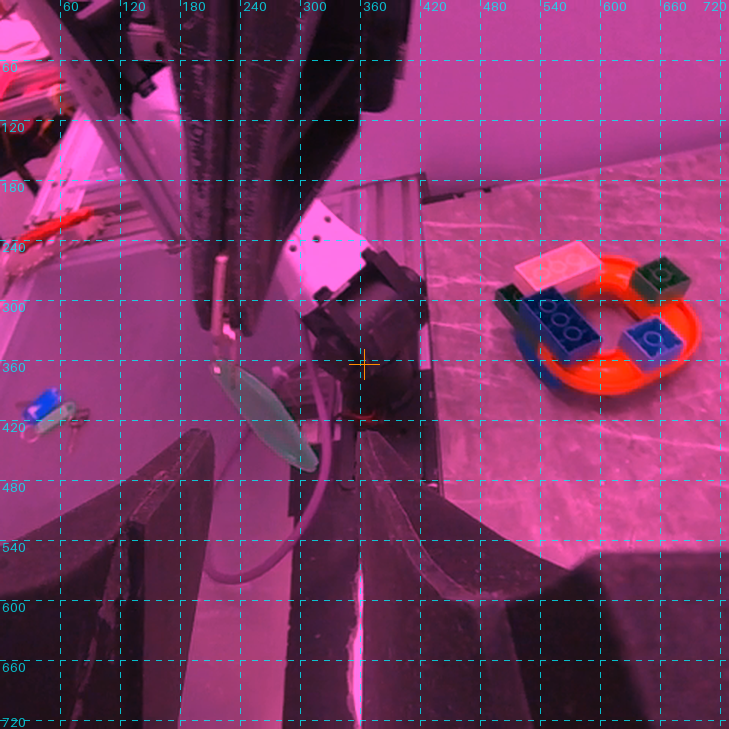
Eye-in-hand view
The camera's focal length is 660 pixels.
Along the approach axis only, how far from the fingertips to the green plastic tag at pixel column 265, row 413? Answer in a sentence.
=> Along where the gripper points, the separation between its tips and the green plastic tag at pixel column 265, row 413 is 15 millimeters.
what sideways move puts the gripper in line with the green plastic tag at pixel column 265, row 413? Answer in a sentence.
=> For the fingers to line up with the green plastic tag at pixel column 265, row 413, the hand should shift 5 millimeters left.
